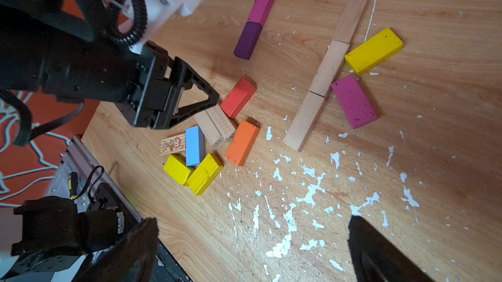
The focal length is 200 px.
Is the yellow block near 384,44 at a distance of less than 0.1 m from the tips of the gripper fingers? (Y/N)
N.
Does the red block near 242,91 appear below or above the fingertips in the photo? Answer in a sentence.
In the photo, the red block near 242,91 is above the fingertips.
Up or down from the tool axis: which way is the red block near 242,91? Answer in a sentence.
For pointing at the red block near 242,91, the required vertical shift in the gripper's own frame is down.
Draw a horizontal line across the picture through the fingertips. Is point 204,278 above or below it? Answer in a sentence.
In the picture, point 204,278 is below the fingertips.
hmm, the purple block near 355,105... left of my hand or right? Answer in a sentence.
The side of the gripper that the purple block near 355,105 is on is the right.
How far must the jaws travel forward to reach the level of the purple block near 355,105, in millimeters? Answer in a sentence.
Along the tool axis, the purple block near 355,105 sits beyond the tool tip by 167 mm.
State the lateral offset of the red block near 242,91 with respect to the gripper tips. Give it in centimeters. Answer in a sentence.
Relative to the jaws, the side-to-side position of the red block near 242,91 is 2.0 cm to the left.
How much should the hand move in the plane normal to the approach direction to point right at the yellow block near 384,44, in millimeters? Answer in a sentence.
The in-plane displacement from the gripper axis to the yellow block near 384,44 amounts to 163 mm to the right and 45 mm up.
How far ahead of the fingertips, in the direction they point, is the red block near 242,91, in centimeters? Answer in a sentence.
The red block near 242,91 lies ahead of the gripper tips, along the gripper axis, by 24.4 cm.
